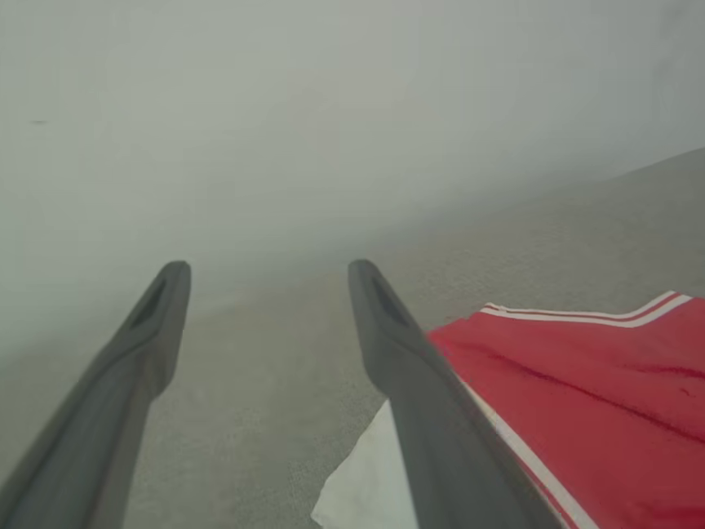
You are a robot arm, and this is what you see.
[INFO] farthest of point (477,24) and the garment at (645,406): point (477,24)
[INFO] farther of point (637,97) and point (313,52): point (637,97)
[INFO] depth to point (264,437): 10.4 inches
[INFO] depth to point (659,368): 11.0 inches
